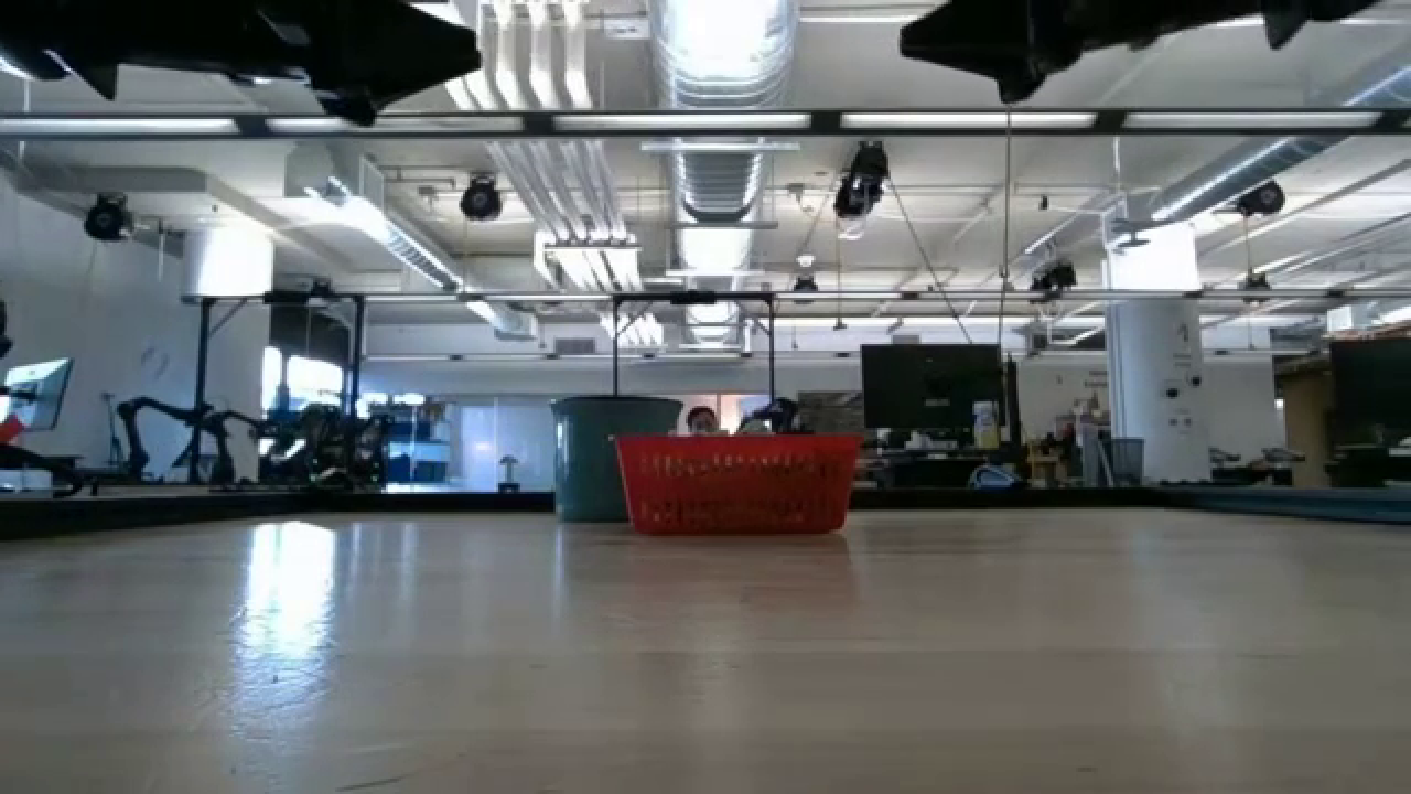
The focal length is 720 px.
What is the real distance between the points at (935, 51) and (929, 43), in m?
0.021
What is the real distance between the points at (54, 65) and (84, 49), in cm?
5.1
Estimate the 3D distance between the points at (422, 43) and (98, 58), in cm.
17.5
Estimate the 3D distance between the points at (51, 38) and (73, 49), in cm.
1.8
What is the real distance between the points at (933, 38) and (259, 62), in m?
0.395
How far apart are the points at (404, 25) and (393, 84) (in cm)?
5.2
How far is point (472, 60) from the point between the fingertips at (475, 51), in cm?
1.4
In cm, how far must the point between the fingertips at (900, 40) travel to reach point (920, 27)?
1.6
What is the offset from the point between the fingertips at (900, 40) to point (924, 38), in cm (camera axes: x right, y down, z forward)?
1.1, 0.6, -1.4
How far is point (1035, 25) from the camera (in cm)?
39.0
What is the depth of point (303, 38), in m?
0.363
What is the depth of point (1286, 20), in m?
0.396
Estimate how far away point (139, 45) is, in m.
0.402
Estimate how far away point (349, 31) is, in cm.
39.9
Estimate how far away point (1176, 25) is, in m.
0.412
